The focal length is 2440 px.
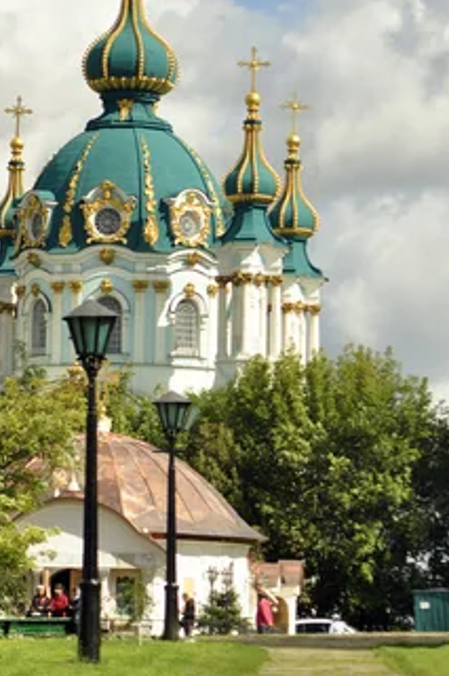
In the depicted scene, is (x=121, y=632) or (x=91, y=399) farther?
(x=121, y=632)

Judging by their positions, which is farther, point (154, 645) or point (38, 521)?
point (38, 521)

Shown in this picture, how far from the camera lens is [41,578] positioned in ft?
222

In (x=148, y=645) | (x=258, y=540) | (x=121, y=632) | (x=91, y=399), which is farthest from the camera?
(x=258, y=540)

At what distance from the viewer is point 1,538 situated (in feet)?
169

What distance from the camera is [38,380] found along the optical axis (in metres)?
66.3

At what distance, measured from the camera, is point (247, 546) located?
7362 centimetres

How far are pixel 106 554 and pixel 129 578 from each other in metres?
0.99

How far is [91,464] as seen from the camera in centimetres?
2906

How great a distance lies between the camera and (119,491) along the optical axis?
69378 millimetres

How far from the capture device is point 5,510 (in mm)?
53507

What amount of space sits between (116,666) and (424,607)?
121 ft

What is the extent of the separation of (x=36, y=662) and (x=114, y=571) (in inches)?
1603

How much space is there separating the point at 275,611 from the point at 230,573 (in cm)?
252

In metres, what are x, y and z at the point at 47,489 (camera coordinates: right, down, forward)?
(-4.43, 3.79, 60.99)

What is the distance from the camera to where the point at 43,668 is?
2639cm

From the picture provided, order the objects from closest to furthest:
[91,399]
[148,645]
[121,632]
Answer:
1. [91,399]
2. [148,645]
3. [121,632]

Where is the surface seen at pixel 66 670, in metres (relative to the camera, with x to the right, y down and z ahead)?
(-1.68, 3.54, 26.01)

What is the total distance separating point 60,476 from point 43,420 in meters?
9.04

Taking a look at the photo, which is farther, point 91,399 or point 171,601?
point 171,601

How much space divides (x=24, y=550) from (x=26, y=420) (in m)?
4.11

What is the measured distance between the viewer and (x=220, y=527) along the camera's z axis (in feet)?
237

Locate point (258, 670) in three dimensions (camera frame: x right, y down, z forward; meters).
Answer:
(0.43, 4.22, 31.07)
